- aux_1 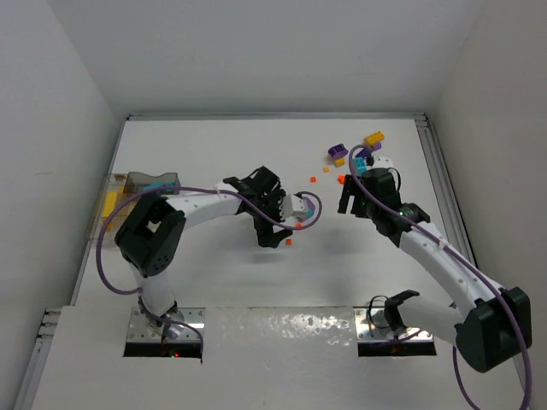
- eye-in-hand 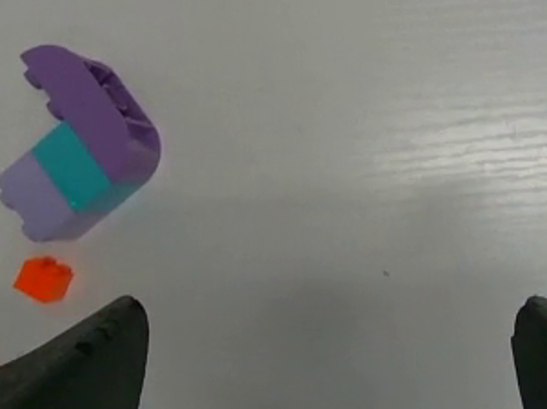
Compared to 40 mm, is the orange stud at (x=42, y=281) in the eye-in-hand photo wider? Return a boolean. False
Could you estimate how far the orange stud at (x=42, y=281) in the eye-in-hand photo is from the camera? 295 mm
